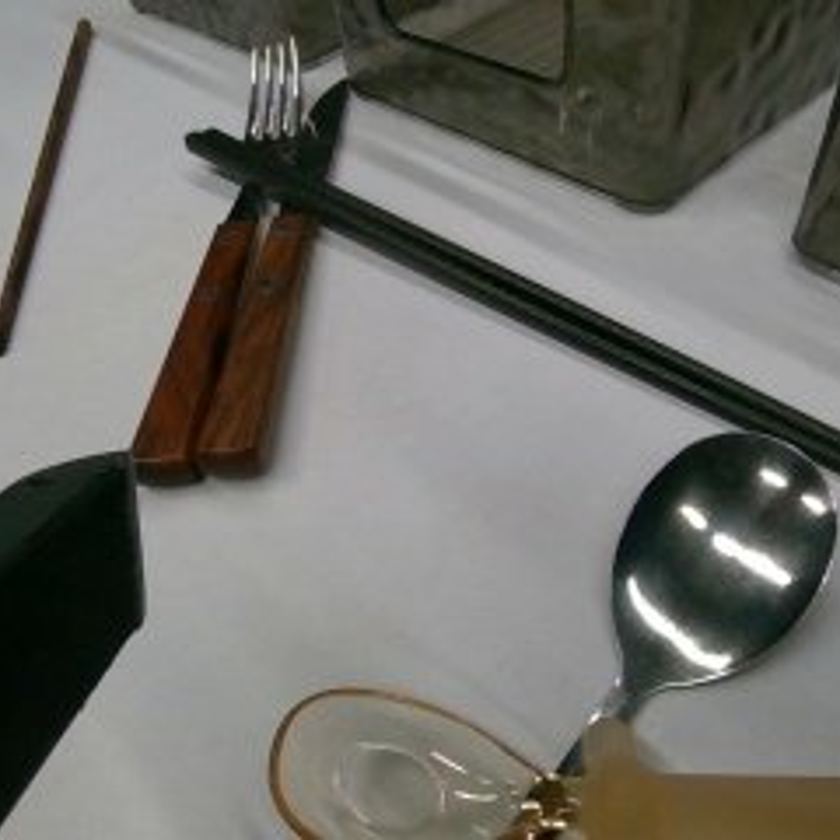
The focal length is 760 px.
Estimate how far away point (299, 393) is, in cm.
19.8
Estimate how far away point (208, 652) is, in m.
0.152
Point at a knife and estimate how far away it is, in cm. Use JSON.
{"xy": [232, 453], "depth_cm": 17.1}
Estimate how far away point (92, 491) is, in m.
0.074
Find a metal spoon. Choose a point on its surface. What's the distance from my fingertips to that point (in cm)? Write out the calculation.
Where the fingertips would meet: at (486, 464), depth ≈ 11.2 cm
Metal spoon: at (729, 533), depth ≈ 14.1 cm
Ahead = object depth − fingertip depth = 14.1 − 11.2 = 2.9 cm
Right of the fingertips ≈ 4.7 cm
Down from the fingertips ≈ 1.5 cm
Straight-line distance = √(ahead² + right² + down²) = √(2.9² + 4.7² + 1.5²) = 5.7 cm
